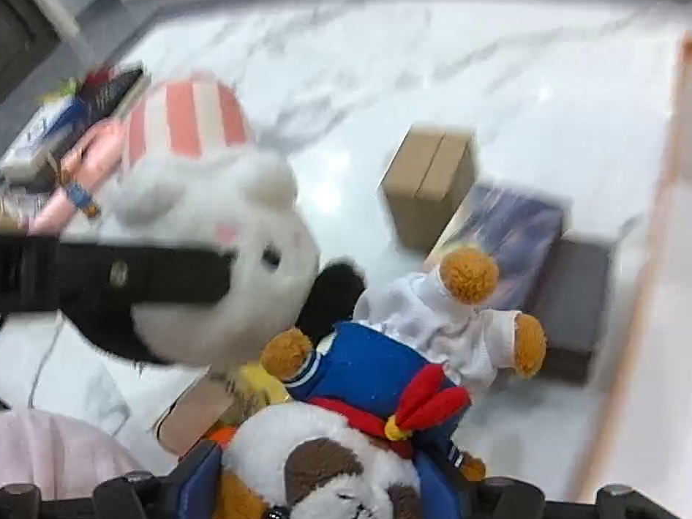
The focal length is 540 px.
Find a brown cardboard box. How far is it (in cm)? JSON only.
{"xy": [429, 176], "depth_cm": 29.8}
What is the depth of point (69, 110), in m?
0.54
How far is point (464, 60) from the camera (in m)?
0.44
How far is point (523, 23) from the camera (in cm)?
44.9
